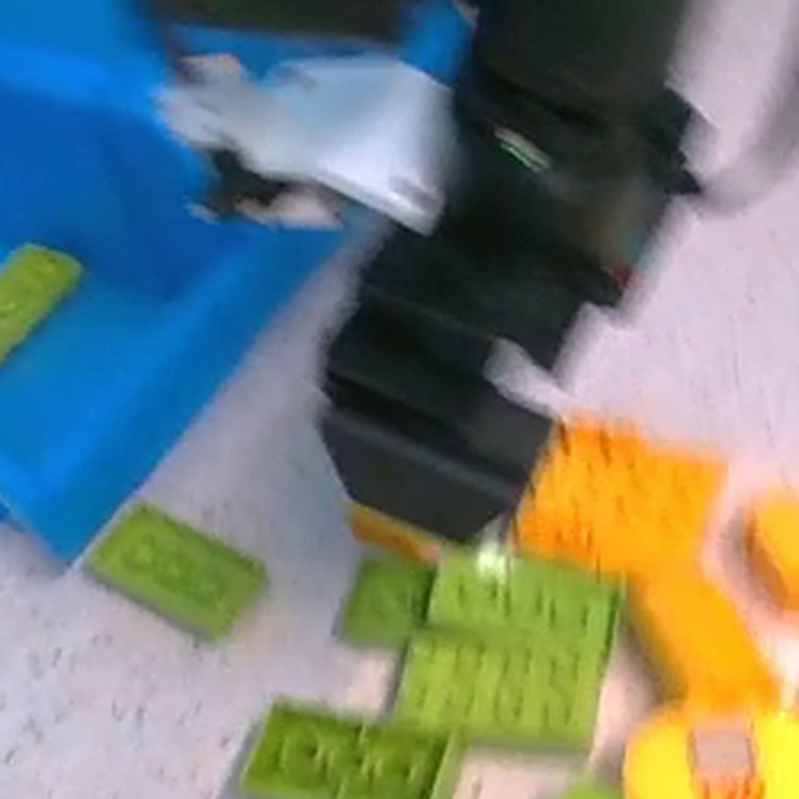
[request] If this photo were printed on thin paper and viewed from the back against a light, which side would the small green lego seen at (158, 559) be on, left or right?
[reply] right
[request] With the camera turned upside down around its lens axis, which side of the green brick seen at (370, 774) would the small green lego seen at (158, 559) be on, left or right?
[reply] right
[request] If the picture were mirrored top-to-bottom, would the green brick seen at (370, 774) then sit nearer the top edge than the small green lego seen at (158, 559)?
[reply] yes
